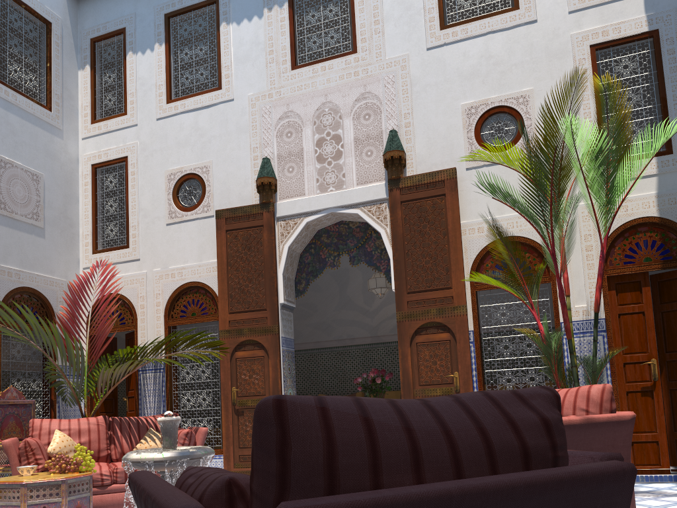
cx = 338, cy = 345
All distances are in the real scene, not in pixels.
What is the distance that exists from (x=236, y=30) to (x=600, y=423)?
5.00 m

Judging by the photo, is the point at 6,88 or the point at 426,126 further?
the point at 6,88

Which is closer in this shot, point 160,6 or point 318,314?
point 160,6

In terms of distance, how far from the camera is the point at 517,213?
15.0ft

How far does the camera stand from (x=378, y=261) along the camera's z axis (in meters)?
5.23

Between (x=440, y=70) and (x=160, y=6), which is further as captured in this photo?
(x=160, y=6)

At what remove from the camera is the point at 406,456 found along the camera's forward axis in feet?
2.65

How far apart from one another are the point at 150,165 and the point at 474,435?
576 cm

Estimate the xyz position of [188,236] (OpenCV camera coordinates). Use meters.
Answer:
(-1.46, -1.06, 5.63)

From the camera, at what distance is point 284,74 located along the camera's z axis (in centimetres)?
539

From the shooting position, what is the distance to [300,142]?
17.3ft

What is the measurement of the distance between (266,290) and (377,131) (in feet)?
5.58

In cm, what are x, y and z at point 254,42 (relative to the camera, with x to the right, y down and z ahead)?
(-80, -290, 554)

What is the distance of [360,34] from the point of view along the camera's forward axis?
203 inches

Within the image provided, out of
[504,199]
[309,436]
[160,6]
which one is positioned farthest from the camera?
[160,6]

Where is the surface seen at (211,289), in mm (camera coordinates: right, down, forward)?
(-1200, -532, 5490)

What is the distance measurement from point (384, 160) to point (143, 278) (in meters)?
2.65

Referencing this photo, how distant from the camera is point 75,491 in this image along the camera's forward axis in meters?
3.83

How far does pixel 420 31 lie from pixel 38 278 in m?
4.17

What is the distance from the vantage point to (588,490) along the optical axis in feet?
2.78

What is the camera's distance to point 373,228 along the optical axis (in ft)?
17.3

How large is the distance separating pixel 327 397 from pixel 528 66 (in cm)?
470

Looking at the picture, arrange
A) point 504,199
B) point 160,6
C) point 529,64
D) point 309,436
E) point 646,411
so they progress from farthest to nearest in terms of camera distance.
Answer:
point 160,6, point 529,64, point 646,411, point 504,199, point 309,436
